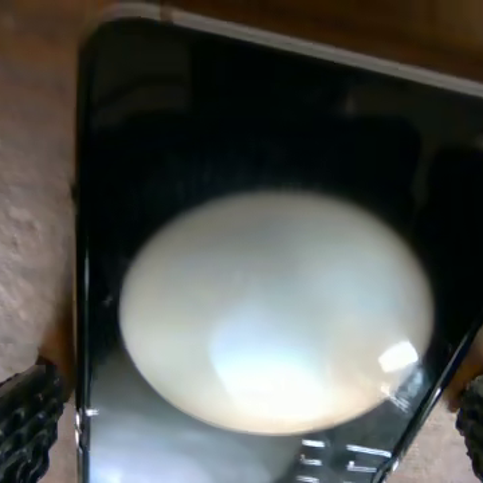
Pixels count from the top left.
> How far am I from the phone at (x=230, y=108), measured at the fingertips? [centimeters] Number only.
6.2
